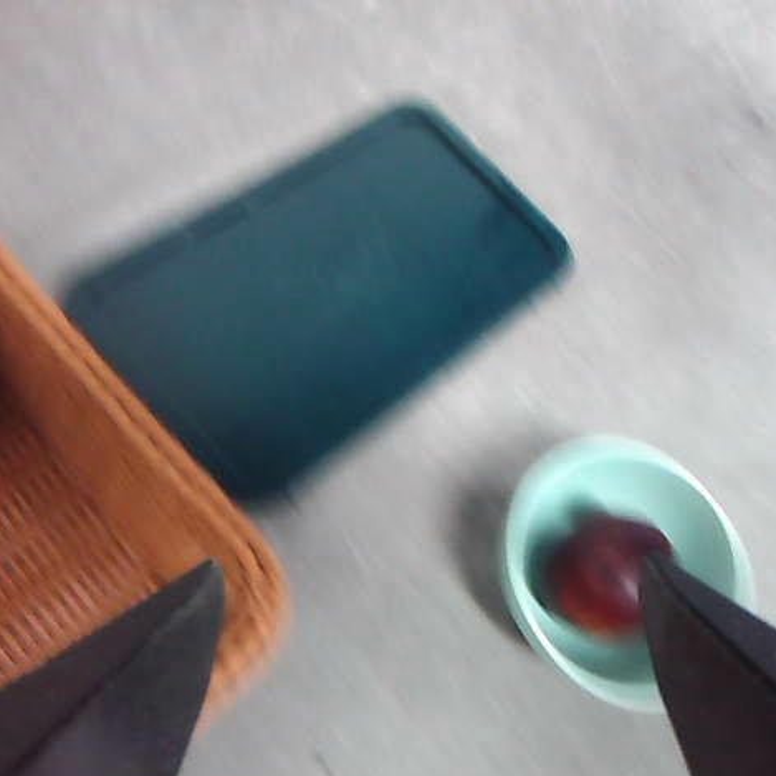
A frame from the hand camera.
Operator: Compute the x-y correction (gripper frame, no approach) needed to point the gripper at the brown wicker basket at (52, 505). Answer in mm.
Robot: 172 mm to the left, 92 mm down.
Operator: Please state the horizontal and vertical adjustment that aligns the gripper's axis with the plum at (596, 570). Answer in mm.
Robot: 74 mm to the right, 125 mm down.
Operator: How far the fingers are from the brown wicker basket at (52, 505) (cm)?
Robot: 27.6 cm.
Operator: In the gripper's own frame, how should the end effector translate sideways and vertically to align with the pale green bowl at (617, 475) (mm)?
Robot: 95 mm to the right, 106 mm down.
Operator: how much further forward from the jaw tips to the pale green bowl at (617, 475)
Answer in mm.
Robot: 251 mm.
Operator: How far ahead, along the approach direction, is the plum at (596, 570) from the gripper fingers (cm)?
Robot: 19.2 cm.
